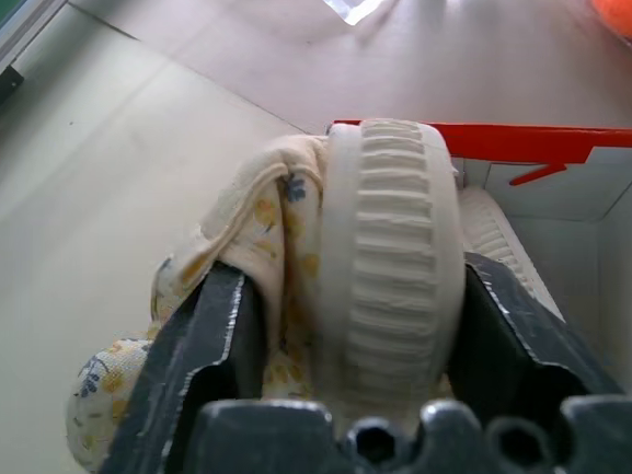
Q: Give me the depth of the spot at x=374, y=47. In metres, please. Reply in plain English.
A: The camera sees the spot at x=374, y=47 at a depth of 0.330 m.
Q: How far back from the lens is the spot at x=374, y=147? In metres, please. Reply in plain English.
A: The camera is separated from the spot at x=374, y=147 by 0.083 m.
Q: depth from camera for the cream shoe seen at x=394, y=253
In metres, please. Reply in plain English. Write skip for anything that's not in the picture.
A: The distance from the camera to the cream shoe seen at x=394, y=253 is 0.072 m.
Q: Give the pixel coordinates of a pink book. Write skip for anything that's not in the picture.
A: skip
